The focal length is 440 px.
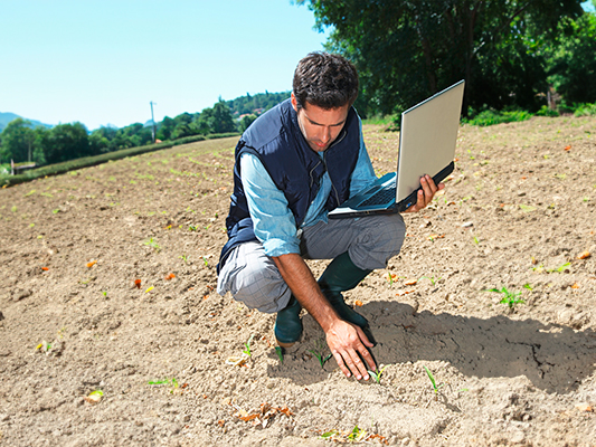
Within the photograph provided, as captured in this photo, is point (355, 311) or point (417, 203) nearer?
point (417, 203)

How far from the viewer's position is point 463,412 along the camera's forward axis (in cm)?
165

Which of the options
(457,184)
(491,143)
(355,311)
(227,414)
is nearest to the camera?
(227,414)

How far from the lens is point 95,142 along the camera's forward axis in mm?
14304

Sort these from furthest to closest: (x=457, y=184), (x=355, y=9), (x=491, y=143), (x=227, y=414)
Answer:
(x=355, y=9)
(x=491, y=143)
(x=457, y=184)
(x=227, y=414)

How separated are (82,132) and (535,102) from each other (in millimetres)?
15260

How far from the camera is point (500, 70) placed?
13561 mm

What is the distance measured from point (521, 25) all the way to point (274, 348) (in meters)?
14.2

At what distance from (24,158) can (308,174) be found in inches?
1407

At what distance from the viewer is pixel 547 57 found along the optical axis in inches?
755

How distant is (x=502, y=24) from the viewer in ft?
40.4

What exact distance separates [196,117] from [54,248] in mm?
5204

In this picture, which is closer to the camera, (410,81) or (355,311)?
(355,311)

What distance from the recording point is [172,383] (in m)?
2.12

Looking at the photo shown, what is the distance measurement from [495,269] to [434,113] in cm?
121

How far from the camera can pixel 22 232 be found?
16.3ft

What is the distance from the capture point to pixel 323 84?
1675 millimetres

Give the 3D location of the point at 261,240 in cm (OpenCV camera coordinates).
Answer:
(-15, 7, 189)

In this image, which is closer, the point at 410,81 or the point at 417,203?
the point at 417,203

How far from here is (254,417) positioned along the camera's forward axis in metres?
1.82

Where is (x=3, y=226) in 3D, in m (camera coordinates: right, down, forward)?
(-3.44, 0.03, 5.42)

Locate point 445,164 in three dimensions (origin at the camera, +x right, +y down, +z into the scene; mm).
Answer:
(717, -285, 2112)

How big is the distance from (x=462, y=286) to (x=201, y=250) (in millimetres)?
2076
